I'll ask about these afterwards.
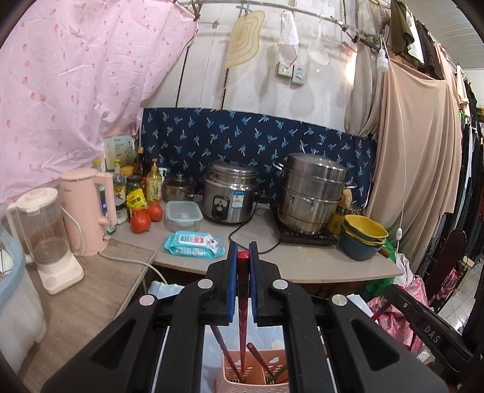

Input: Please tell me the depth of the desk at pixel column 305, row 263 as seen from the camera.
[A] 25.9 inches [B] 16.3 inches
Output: [A] 25.9 inches
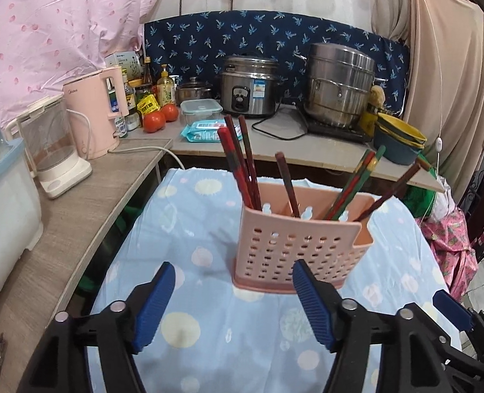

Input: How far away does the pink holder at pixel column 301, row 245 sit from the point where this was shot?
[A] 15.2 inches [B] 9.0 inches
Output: [B] 9.0 inches
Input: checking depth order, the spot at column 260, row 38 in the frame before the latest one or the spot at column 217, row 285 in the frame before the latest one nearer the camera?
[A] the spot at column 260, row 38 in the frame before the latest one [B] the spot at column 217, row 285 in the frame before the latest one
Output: [B] the spot at column 217, row 285 in the frame before the latest one
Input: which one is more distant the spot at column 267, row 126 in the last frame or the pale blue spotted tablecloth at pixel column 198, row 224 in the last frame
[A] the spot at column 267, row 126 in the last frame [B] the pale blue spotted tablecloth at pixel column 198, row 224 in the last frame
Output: [A] the spot at column 267, row 126 in the last frame
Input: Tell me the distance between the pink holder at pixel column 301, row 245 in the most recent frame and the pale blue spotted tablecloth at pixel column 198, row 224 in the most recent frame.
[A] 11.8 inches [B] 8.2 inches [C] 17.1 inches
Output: [B] 8.2 inches
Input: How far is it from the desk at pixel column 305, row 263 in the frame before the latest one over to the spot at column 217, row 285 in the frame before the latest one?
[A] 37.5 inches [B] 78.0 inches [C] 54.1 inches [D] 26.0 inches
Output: [D] 26.0 inches
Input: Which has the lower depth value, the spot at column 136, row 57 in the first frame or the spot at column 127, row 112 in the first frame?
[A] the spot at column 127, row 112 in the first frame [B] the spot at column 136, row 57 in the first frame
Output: [B] the spot at column 136, row 57 in the first frame
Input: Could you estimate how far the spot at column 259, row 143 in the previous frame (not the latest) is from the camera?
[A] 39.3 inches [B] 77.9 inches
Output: [A] 39.3 inches
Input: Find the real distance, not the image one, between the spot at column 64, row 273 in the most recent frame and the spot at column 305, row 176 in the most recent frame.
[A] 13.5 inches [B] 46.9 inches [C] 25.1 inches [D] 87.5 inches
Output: [C] 25.1 inches
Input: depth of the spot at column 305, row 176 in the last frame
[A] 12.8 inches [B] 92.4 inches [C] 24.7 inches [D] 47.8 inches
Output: [C] 24.7 inches
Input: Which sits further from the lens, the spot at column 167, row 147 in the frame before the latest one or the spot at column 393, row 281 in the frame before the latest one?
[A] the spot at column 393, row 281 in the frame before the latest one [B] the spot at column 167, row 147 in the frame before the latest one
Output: [B] the spot at column 167, row 147 in the frame before the latest one
